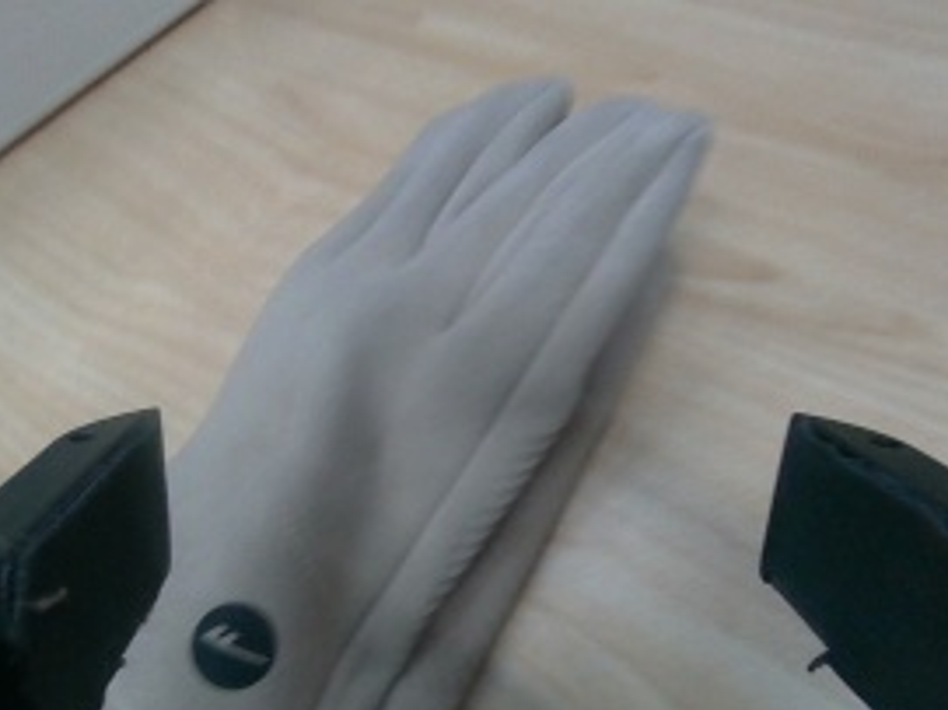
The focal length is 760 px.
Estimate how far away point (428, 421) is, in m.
0.168
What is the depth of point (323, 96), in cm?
27.8
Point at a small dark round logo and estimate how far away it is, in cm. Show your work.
Position in the image: (232, 645)
Edge pixels: (234, 603), (234, 687)
Apparent size = 687 - 603 = 84 px
True size ≈ 1.5 cm
Depth = focal length · true size / apparent size = 760 · 1.5 / 84 = 13.6 cm
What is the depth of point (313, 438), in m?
0.162
